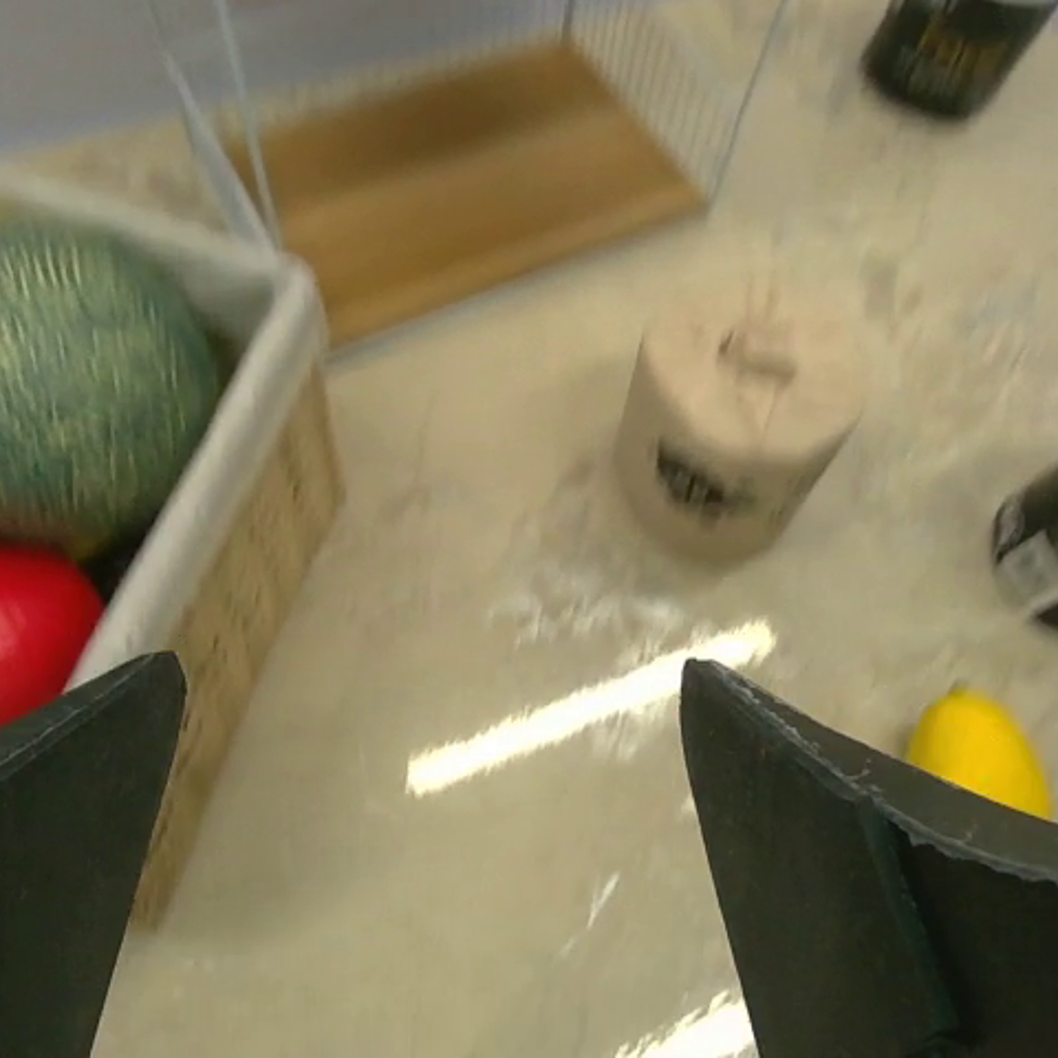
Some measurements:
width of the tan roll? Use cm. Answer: 9.9 cm wide.
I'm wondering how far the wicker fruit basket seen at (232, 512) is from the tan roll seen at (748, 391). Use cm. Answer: It's about 23.3 cm.
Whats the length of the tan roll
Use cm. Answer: Around 14.7 cm long.
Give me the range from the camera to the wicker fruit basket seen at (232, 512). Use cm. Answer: It's roughly 31.3 cm from the lens.
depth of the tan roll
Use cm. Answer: Roughly 39.0 cm.
